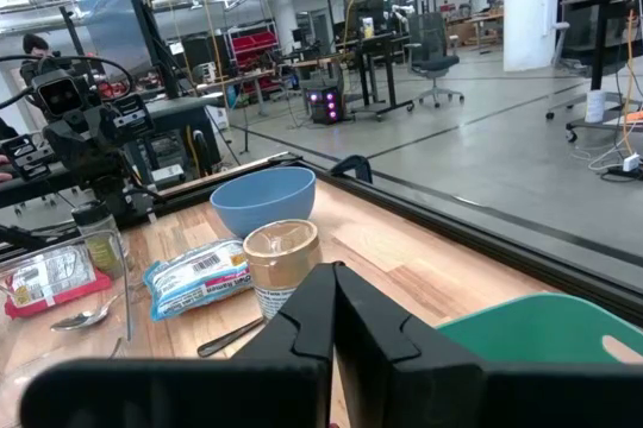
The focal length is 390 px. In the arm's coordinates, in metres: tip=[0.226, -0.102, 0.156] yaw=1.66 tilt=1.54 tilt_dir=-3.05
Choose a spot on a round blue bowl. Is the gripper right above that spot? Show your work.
Round blue bowl: pixel (245, 209)
Spot straight below the gripper: below the picture
Offset right in the picture ~ -0.097 m
Offset up in the picture ~ 0.354 m
Picture right, in the arm's axes = (cos(yaw), sin(yaw)) = (cos(1.66), sin(1.66)) = (-0.089, 0.996)
Picture up, in the arm's axes = (-sin(yaw), cos(yaw)) = (-0.996, -0.089)
Move = offset right * picture right + offset up * picture up = -0.097 * (-0.089, 0.996) + 0.354 * (-0.996, -0.089) = (-0.344, -0.128) m
Goal = tip + move = (0.226, -0.102) + (-0.344, -0.128) = (-0.118, -0.230) m
Distance to move = sqrt((-0.344)**2 + (-0.128)**2) = 0.367 m
Lined up (within 0.02 m)? 0.367 >= 0.02, so no
